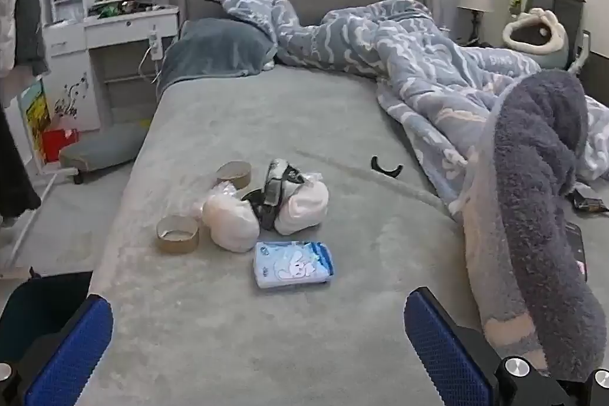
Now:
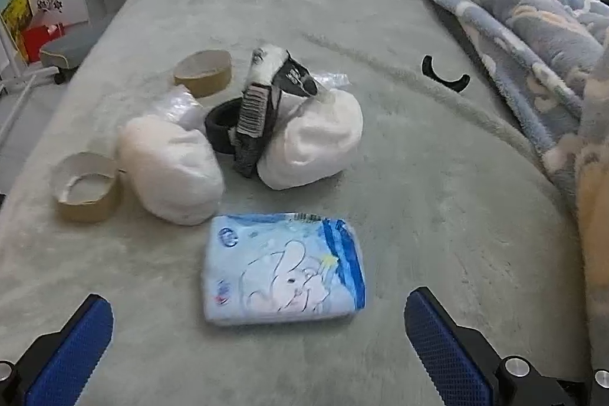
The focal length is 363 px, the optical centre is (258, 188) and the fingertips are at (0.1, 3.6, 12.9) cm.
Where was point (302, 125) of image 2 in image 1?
[297, 198]
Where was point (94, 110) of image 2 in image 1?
[164, 196]
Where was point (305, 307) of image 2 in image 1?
[305, 275]
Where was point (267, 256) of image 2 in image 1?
[285, 257]
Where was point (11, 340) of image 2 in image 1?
[139, 312]
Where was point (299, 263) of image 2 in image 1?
[300, 258]
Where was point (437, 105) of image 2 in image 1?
[379, 186]
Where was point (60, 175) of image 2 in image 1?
[154, 229]
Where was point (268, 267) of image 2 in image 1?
[286, 261]
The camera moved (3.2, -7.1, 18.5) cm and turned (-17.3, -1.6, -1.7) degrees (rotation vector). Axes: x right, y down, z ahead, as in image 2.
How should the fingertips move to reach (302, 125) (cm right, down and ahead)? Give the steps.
In image 1: (297, 198)
Lens distortion: small
Corrected for the turn = (297, 198) rotated by (17.3, 1.6, 1.7) degrees = (310, 87)
Shift in y = 87 - 125 = -38 px
Pixels from centre = 87 - 188 = -101 px
Depth = (focal length * move down - pixels from centre * move ahead) / shift = (363 * (-7.1) - (-101) * 18.5) / (-38) = (-2577.3 - (-1868.5)) / (-38) = -708.8 / (-38) = 18.7 cm
Right of the camera = (x - centre x) * depth / focal length = (302 - 258) * 18.7 / 363 = 2.3 cm
Down from the camera = (y - centre y) * depth / focal length = (125 - 188) * 18.7 / 363 = -3.2 cm
From the fingertips = (right, down, depth) - fingertips = (2.3, -3.2, 18.7) - (0.1, 3.6, 12.9) = (2.2, -6.8, 5.8) cm
If I closed now, would that point be between the fingertips? no
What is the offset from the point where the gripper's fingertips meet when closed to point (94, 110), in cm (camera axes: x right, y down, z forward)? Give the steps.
In image 1: (164, 196)
Lens distortion: too large to triangulate
Depth by eye ~ 30.7 cm
Right of the camera ~ -15.2 cm
Down from the camera ~ -7.2 cm
From the fingertips = (right, down, depth) - fingertips = (-15.2, -7.2, 30.7) - (0.1, 3.6, 12.9) = (-15.3, -10.8, 17.8) cm
If I closed now, would that point be between the fingertips? no
